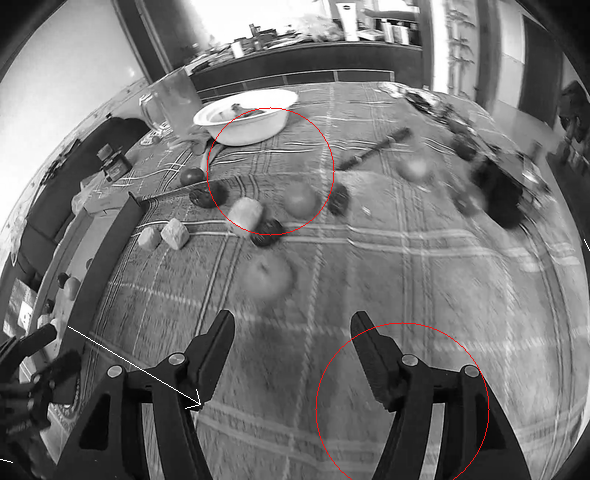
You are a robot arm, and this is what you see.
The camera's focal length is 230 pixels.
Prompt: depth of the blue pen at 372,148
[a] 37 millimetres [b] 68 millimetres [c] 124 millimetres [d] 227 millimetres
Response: d

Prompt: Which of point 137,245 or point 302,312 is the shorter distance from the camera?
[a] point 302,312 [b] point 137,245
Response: a

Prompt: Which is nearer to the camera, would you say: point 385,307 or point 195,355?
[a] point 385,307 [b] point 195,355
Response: b

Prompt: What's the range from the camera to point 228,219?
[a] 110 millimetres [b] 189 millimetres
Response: b

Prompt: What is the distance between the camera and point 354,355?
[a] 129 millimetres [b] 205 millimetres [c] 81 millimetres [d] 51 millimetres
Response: a

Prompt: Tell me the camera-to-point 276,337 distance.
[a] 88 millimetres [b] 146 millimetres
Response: b

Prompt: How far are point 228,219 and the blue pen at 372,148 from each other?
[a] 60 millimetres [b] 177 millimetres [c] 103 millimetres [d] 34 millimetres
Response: b

